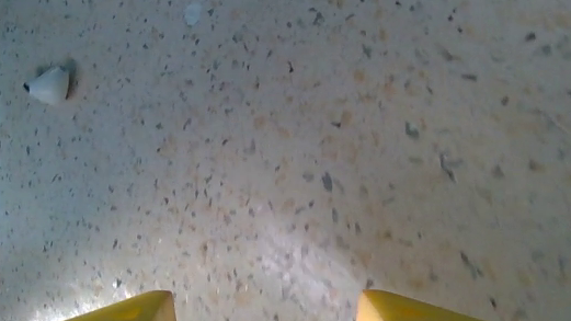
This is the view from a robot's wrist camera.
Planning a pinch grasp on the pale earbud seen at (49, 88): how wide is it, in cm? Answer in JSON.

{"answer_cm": 1.6}

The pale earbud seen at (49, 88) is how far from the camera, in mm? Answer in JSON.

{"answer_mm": 172}

